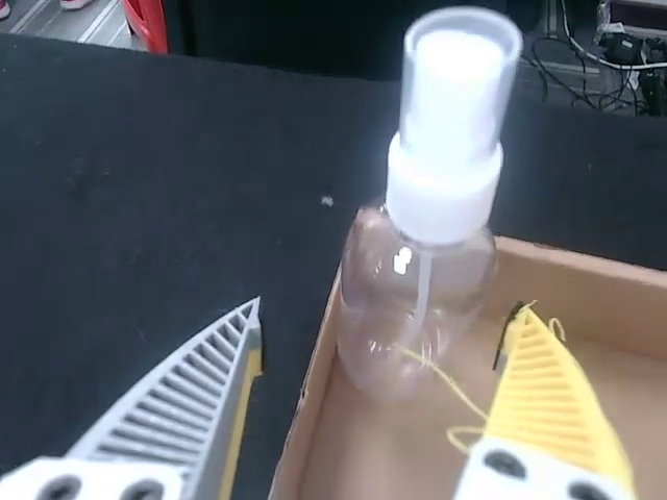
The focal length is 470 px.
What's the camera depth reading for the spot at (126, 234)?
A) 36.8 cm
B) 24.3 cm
B) 24.3 cm
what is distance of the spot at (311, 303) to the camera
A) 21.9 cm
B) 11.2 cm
A) 21.9 cm
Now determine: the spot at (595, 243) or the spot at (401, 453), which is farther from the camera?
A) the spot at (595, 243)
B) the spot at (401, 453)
A) the spot at (595, 243)
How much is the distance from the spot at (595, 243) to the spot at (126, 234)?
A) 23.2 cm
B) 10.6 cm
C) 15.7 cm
A) 23.2 cm
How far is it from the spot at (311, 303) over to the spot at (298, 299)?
0.6 cm
